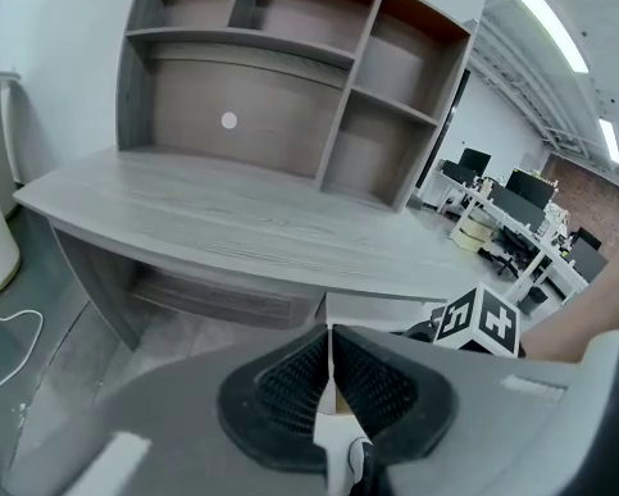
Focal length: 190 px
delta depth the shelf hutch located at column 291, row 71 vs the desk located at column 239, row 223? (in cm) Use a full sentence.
The extra depth of the shelf hutch located at column 291, row 71 over the desk located at column 239, row 223 is 9.1 centimeters.
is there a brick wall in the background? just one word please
yes
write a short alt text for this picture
a wide-angle view past a black-tipped gripper toward a wood-grain desk with shelves in an office.
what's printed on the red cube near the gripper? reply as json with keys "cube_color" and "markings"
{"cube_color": "white, not red", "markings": "black and white square marker patterns"}
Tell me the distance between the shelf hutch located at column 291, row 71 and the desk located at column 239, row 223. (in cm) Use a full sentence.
The distance separating the shelf hutch located at column 291, row 71 and the desk located at column 239, row 223 is roughly 44.1 centimeters.
